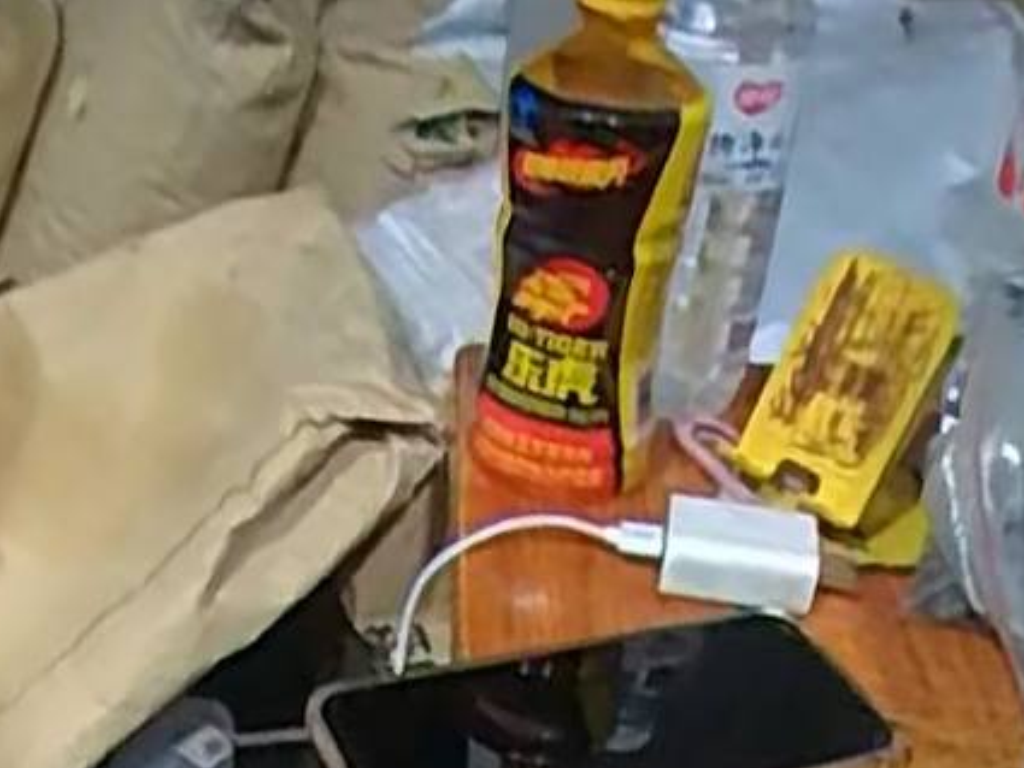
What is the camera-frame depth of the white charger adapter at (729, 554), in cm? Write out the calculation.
Edges: (662, 542), (821, 569)
Real span across the line of sight ≈ 5.7 cm
Span in pixels = sqrt((821 - 662)^2 + (569 - 542)^2) = 161 px
Focal length ≈ 1660 px
Depth = focal length * real span / span in pixels = 1660 * 5.7 / 161 = 58.8 cm
